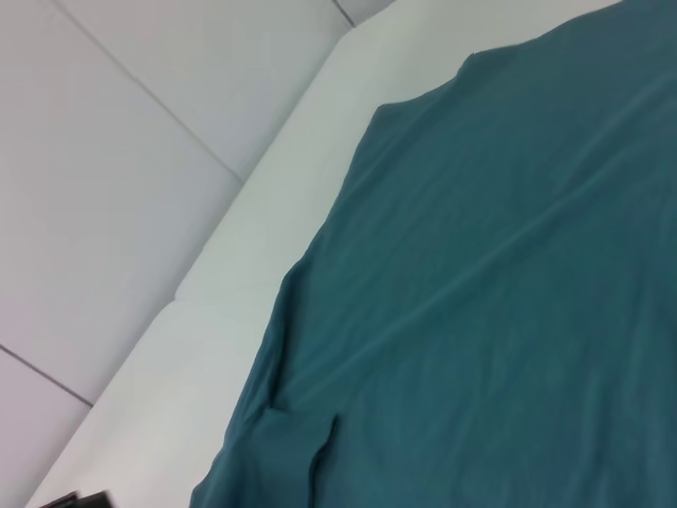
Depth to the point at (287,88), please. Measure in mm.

1043

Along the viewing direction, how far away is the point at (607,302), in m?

0.347

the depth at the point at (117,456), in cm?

64.3

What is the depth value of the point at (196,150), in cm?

92.4

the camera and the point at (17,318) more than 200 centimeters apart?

no

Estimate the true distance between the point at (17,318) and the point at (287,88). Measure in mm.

534

